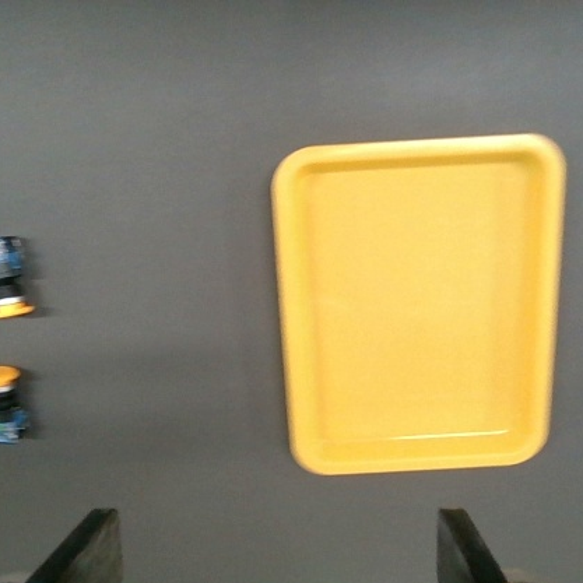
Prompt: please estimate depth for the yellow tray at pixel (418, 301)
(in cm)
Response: 55.4 cm

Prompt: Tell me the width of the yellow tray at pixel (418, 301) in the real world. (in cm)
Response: 27.1 cm

